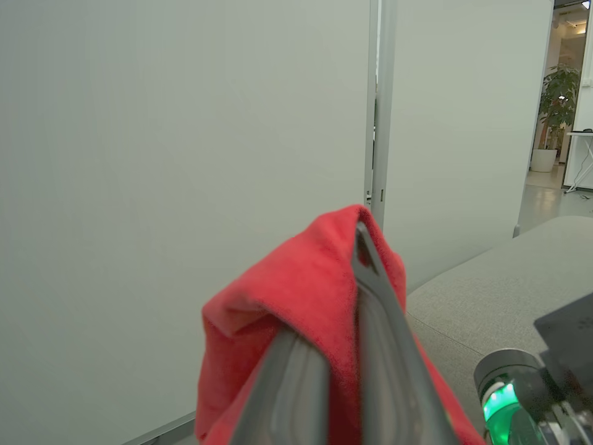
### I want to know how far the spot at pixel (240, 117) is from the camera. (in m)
0.565 m

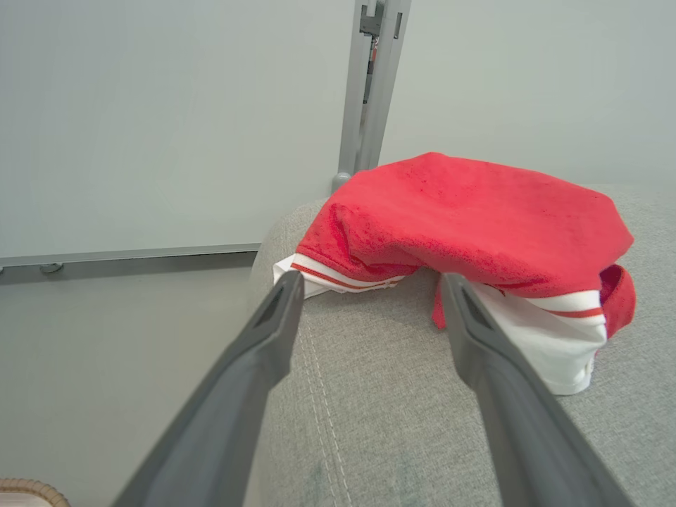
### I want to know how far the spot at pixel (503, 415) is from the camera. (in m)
0.065 m

